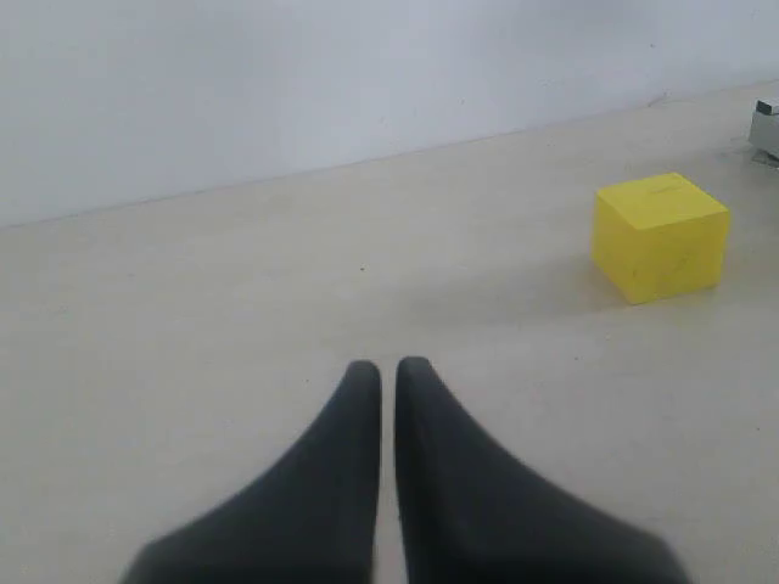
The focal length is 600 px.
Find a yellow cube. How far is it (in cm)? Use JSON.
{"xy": [659, 235], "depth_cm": 36.6}
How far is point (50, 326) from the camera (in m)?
0.470
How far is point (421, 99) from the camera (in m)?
0.642
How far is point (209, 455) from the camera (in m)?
0.338
